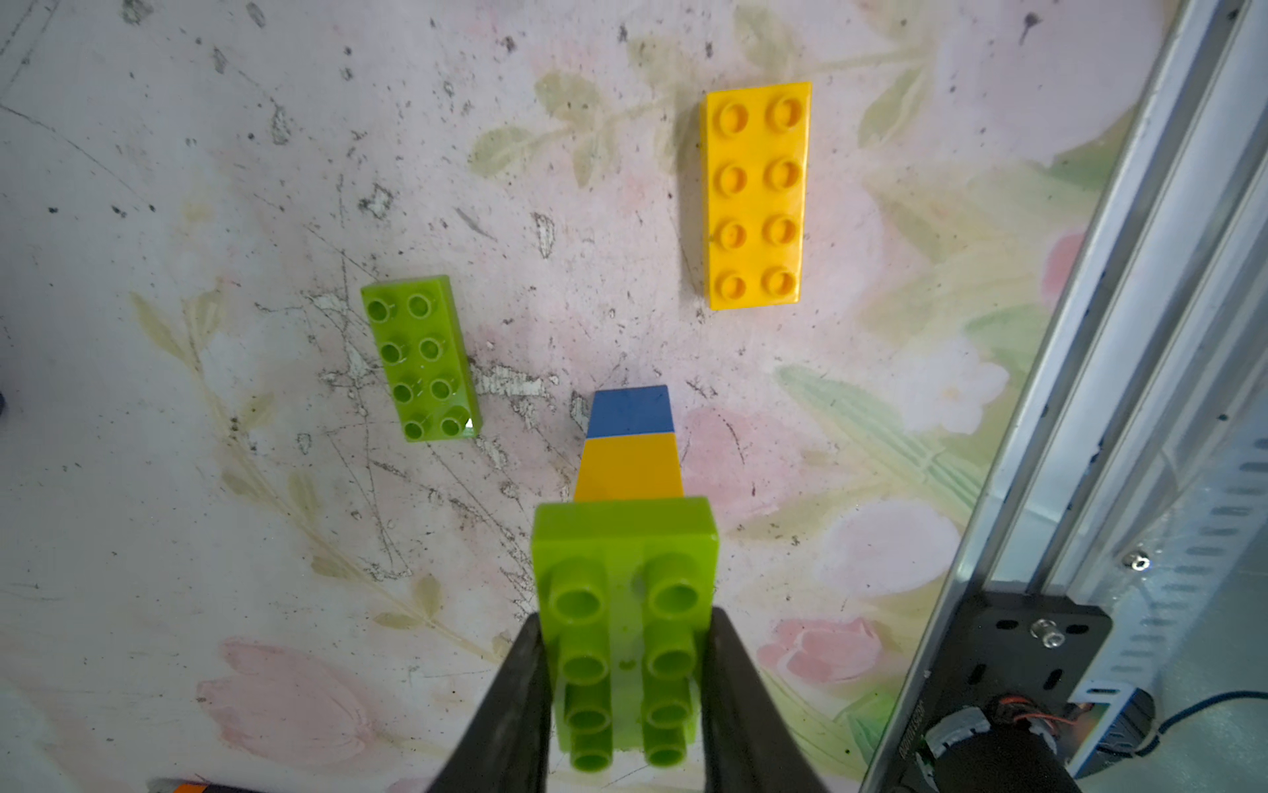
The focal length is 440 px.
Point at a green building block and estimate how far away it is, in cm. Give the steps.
Location: (411, 312)
Endpoints: (404, 281), (441, 439)
Size in the image = √((441 - 404)² + (439 - 281)²) = 162 px
Physical size ≈ 6.2 cm
Distance = focal length · physical size / size in the image = 440 · 6.2 / 162 = 16.8 cm
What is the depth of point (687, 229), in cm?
16.9
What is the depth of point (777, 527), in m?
0.22
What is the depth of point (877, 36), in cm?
14.5
